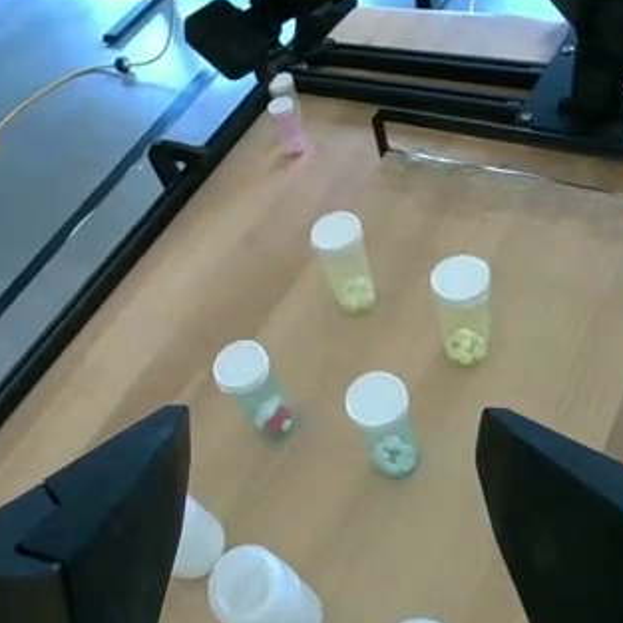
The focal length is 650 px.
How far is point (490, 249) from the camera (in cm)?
37.5
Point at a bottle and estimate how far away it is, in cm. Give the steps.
Pixel: (460, 275)
Edges: (436, 310), (488, 310)
Span in pixels = 488 - 436 = 52 px
Actual span ≈ 2.4 cm
Distance = focal length × actual span / span in pixels = 650 × 2.4 / 52 = 30.0 cm
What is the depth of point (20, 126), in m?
2.68
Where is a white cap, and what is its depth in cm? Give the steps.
Pixel: (239, 369)
Edges: (213, 367), (269, 367)
Span in pixels = 269 - 213 = 56 px
Actual span ≈ 2.7 cm
Distance = focal length × actual span / span in pixels = 650 × 2.7 / 56 = 31.3 cm
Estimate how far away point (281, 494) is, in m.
0.33
